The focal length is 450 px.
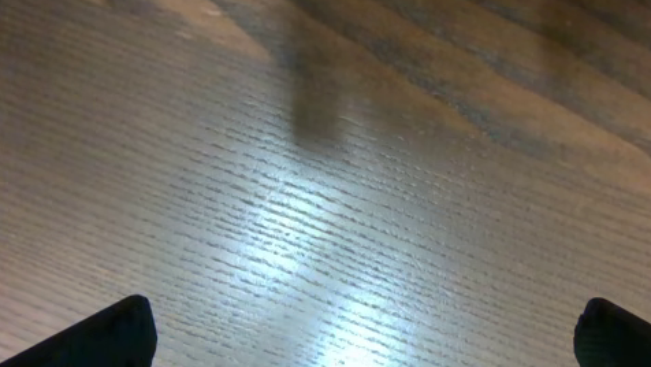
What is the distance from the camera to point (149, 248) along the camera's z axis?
0.179 metres

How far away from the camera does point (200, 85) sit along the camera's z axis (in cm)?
15.6

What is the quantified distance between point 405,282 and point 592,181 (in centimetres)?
7.6

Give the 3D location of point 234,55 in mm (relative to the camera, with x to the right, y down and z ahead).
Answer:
(-30, -43, 151)

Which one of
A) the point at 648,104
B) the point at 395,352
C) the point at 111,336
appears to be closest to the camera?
the point at 111,336

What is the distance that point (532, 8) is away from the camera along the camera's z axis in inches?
5.24

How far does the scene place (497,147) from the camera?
0.148 metres

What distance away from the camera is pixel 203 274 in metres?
0.179

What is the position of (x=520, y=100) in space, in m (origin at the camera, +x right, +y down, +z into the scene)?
(0.065, -0.028, 0.142)

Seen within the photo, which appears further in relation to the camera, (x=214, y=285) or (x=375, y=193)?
(x=214, y=285)

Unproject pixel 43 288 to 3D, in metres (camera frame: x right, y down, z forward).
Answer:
(-0.114, 0.042, 0.191)

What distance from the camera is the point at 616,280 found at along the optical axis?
157mm

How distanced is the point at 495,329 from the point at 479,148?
7.3 cm

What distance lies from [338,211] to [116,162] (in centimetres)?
8.3

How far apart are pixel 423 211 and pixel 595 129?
6.5cm

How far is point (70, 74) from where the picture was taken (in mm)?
161

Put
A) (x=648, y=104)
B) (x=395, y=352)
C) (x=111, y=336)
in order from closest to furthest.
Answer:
(x=111, y=336) → (x=648, y=104) → (x=395, y=352)

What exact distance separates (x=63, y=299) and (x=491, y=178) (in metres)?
0.176

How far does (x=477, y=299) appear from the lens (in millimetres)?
167

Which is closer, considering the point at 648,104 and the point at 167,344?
the point at 648,104

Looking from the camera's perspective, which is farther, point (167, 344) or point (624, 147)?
point (167, 344)

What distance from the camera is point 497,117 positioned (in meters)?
0.145

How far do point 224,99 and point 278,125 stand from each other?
20mm
